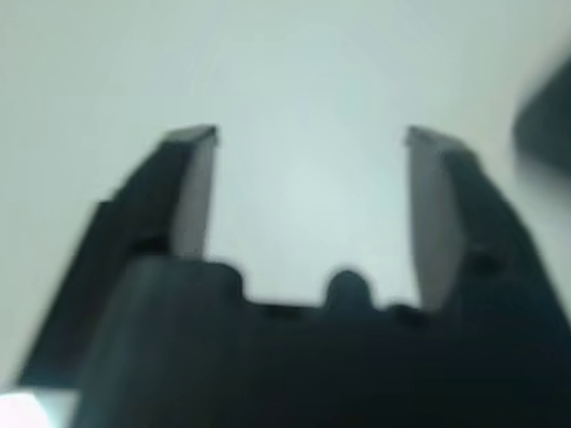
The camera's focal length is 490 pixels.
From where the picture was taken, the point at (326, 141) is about 23 centimetres away.
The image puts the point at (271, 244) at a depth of 22 centimetres.
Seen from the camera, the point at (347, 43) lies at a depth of 26 centimetres.
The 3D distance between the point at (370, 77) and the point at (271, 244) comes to 10 centimetres.
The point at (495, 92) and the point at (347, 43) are 8 centimetres apart.
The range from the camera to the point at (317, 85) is 25 centimetres.
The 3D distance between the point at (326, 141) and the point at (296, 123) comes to 2 centimetres.
